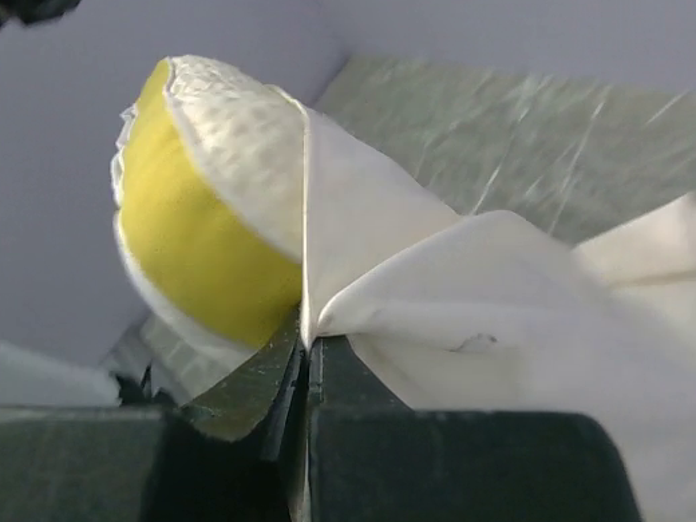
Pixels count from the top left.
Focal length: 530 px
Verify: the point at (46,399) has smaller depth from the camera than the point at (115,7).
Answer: yes
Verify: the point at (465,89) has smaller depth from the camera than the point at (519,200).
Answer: no
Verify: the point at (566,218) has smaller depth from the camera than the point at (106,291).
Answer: yes
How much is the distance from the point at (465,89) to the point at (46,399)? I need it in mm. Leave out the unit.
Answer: 740
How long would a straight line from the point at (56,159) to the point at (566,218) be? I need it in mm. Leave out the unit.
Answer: 752
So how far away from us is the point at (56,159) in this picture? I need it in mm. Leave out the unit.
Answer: 810
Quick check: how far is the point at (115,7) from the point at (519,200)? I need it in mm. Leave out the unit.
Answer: 670
